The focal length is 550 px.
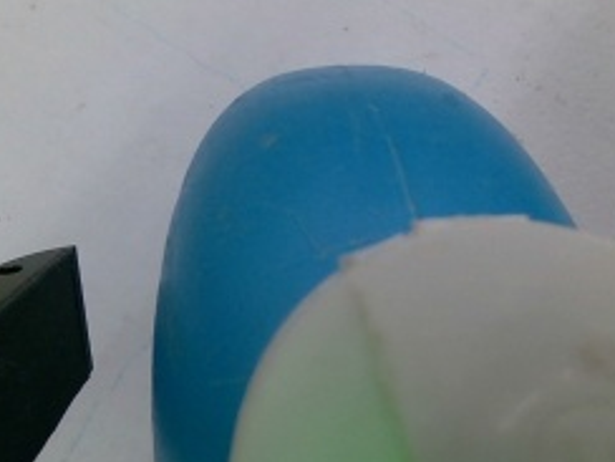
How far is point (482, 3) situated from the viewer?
0.830ft

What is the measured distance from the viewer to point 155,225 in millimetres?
221

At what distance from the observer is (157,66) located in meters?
0.236

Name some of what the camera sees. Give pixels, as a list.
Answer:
- white cap [520, 407]

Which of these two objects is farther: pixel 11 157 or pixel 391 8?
pixel 391 8

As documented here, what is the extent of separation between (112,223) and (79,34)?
0.085 m

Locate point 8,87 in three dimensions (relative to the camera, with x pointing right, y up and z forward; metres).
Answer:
(-0.125, 0.060, 0.229)

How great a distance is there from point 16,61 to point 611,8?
0.266 metres

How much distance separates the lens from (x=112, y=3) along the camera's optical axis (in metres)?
0.241

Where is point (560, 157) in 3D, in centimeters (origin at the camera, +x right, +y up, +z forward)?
(10.9, 3.1, 23.9)

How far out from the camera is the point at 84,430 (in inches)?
7.95

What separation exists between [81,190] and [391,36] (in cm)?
14.9

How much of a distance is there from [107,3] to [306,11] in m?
0.087

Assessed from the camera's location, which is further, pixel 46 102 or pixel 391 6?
pixel 391 6

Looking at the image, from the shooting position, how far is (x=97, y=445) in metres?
0.201

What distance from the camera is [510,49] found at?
24.9 centimetres

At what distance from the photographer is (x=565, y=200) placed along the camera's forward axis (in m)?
0.235
